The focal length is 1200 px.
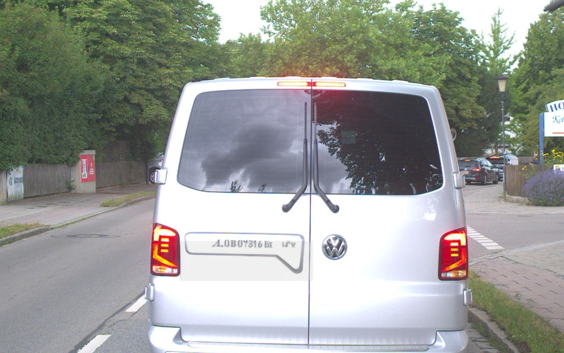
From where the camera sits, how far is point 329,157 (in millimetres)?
6513

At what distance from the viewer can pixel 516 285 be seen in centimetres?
1342

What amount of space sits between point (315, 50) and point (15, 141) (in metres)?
46.4

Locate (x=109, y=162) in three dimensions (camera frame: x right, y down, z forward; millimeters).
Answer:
(-6768, -540, 47174)

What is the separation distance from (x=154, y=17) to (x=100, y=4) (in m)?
2.09

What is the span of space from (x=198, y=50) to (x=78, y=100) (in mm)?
8121

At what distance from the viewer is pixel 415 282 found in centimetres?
644

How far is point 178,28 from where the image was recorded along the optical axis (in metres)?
46.3

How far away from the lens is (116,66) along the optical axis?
146ft

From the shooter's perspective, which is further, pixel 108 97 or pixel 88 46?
pixel 108 97

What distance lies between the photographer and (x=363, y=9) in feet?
252

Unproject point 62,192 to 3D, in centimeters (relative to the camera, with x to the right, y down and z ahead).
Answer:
(-735, 53, 4038)

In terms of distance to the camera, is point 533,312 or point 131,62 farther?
point 131,62

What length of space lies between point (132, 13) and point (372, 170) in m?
39.0

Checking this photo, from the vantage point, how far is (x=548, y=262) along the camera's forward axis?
16.6 meters

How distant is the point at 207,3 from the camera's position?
51224 millimetres

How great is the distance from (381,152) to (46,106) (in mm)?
30685

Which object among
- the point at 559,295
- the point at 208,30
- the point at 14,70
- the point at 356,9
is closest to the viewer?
the point at 559,295

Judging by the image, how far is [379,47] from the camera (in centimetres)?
7885

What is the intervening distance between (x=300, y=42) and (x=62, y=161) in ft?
136

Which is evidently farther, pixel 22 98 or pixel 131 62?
pixel 131 62

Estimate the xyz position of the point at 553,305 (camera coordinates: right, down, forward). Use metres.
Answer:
(2.62, 1.23, 11.58)

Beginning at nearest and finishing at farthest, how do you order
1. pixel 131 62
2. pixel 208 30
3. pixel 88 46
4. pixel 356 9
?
pixel 88 46 < pixel 131 62 < pixel 208 30 < pixel 356 9
